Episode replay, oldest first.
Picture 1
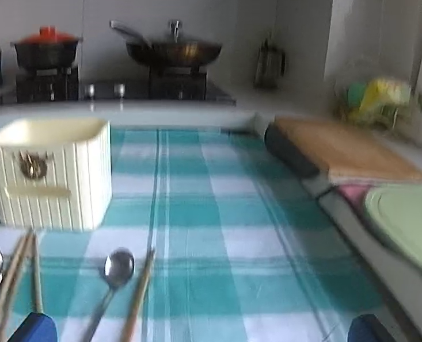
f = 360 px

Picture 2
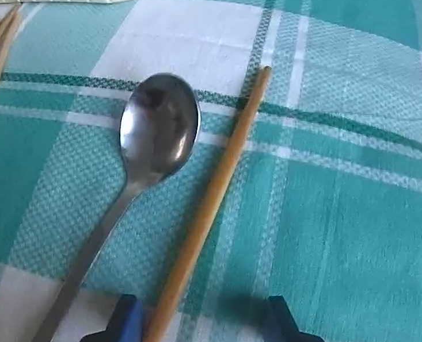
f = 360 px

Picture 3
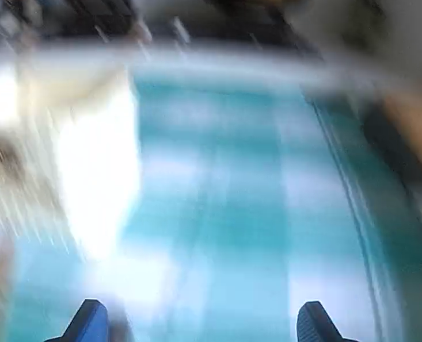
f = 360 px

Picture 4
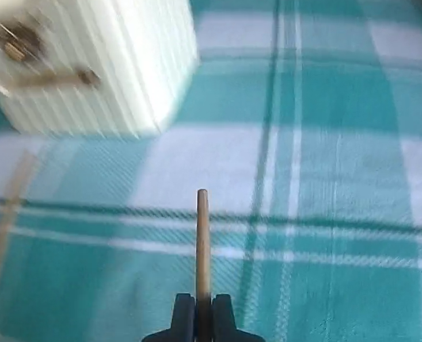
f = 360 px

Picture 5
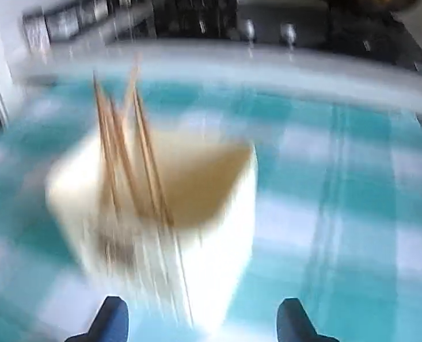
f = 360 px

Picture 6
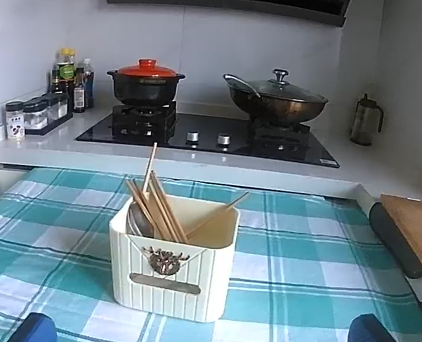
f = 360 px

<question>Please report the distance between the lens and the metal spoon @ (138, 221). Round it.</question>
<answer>I'd say 51 cm.</answer>
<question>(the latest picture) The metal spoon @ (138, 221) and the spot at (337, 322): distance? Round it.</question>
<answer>Around 34 cm.</answer>
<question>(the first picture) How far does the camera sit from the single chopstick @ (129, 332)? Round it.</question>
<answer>I'd estimate 30 cm.</answer>
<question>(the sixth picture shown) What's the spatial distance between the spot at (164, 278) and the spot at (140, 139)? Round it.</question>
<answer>About 64 cm, straight-line.</answer>
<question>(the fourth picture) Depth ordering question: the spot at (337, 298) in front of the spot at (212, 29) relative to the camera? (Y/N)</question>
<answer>Y.</answer>
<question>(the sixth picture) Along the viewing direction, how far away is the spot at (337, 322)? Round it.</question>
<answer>Approximately 47 cm.</answer>
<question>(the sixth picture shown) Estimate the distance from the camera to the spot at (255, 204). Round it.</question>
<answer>Around 82 cm.</answer>
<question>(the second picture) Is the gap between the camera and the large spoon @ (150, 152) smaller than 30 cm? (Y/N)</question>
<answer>Y.</answer>
